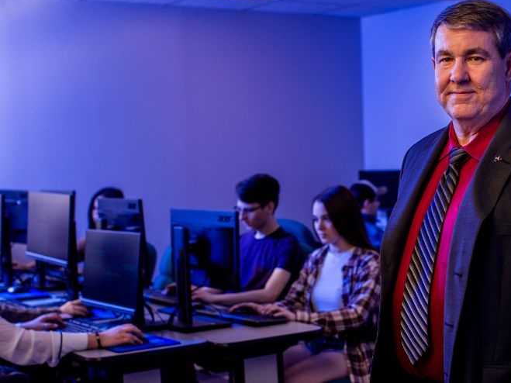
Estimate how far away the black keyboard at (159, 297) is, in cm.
404.1
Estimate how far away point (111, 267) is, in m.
3.387
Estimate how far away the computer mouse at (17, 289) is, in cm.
458.2
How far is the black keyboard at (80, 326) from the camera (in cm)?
330.9
